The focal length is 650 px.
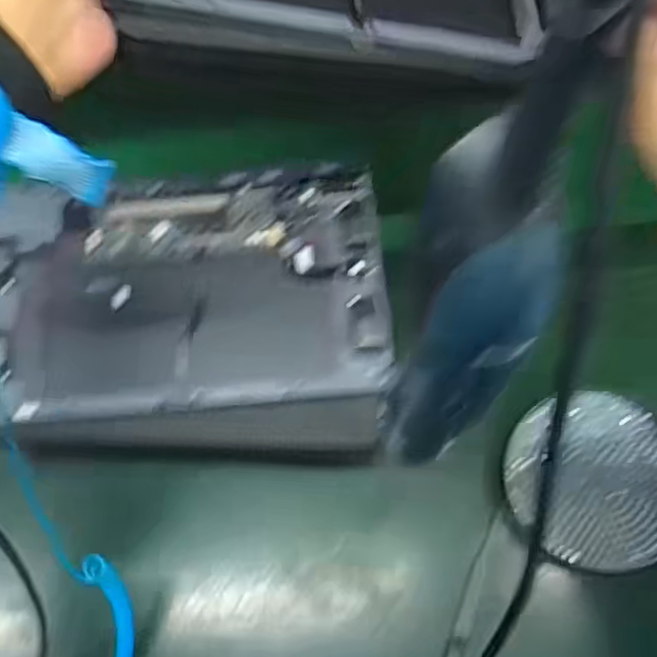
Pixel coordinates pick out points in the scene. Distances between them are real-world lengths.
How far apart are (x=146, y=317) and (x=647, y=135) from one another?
11.13 inches

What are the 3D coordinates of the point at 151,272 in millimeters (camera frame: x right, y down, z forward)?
(-115, -33, 425)

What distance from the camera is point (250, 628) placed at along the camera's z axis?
37.8 cm

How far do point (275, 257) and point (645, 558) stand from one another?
0.962 ft

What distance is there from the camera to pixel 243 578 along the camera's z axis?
39.4cm

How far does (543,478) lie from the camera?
42.0 centimetres

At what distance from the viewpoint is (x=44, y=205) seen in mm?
444

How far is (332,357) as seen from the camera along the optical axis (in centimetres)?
39.9

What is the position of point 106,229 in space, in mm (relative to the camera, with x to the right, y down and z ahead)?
(-147, -62, 435)

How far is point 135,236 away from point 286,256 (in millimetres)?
100

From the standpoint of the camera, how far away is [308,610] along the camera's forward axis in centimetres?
38.3

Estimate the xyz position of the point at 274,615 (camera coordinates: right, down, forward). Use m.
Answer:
(-0.034, 0.179, 0.382)

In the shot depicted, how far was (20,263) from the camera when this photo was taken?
0.426 m

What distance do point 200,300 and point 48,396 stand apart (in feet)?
0.364

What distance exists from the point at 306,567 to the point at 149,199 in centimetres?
26.4

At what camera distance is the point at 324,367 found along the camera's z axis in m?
0.397

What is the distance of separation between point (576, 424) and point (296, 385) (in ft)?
0.611

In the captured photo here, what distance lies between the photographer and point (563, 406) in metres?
0.435
